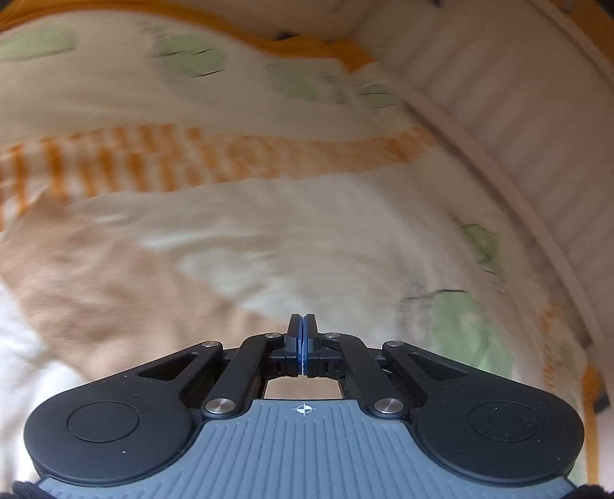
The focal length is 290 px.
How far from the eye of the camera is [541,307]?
2.512 ft

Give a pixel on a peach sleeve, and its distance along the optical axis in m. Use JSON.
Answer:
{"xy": [88, 284], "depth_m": 0.155}

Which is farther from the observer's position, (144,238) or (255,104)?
(255,104)

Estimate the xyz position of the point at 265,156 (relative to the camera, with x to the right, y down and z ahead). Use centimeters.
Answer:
(-5.4, -14.2, 38.4)

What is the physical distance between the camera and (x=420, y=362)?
0.279 ft

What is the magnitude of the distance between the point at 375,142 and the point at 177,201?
0.63 m

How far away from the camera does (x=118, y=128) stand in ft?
0.75

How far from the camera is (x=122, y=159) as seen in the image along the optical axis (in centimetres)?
22.2

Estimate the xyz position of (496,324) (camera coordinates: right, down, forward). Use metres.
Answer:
(0.406, 0.142, 0.489)

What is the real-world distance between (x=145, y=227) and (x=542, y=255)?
50.35 inches

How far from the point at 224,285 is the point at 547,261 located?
4.051 feet

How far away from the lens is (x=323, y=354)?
9.9cm

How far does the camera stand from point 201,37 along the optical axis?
359 millimetres

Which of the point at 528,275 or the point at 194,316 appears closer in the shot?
the point at 194,316

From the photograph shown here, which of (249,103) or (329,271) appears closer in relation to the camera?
(329,271)

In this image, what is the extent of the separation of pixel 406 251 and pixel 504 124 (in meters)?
0.83

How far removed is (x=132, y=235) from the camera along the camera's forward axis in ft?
0.65

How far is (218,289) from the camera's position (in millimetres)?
219
